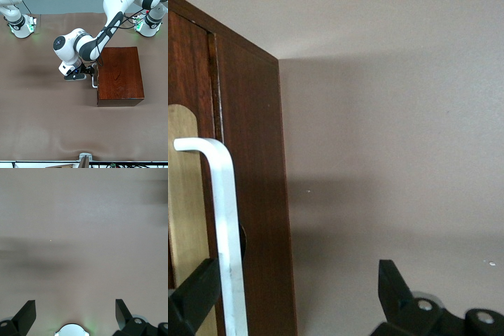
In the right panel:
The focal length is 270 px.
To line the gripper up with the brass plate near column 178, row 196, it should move 0.071 m left and 0.048 m up.
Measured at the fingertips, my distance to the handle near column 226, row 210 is 0.058 m.
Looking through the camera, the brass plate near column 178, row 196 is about 0.159 m away.
